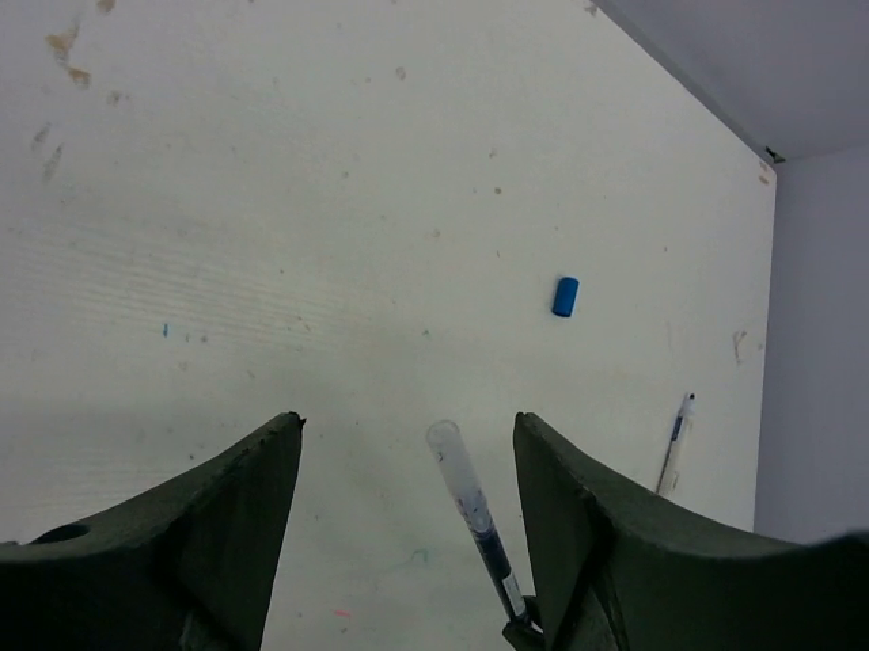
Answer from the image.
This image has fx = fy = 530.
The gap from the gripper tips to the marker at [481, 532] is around 7.3 cm.
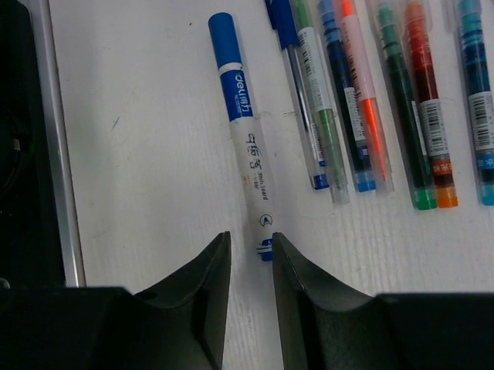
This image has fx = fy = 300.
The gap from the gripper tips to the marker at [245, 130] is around 5.5 cm.
